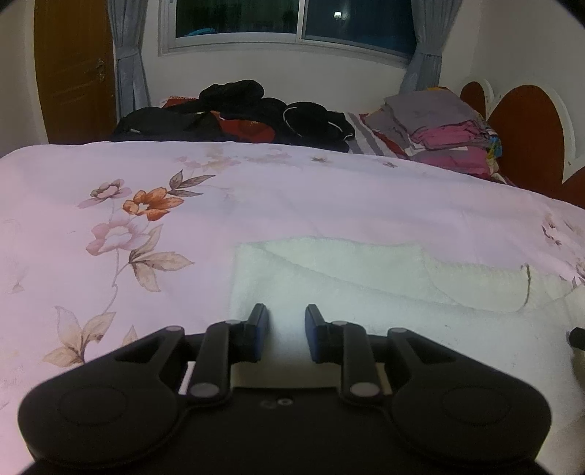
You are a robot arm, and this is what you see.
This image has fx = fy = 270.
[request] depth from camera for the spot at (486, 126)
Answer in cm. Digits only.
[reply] 100
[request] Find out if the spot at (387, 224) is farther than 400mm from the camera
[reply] nope
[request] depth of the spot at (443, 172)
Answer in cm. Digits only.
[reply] 35
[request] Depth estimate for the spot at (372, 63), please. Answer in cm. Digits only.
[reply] 138
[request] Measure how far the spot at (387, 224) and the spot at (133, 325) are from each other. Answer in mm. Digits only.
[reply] 223
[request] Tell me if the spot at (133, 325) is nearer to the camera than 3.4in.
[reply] nope
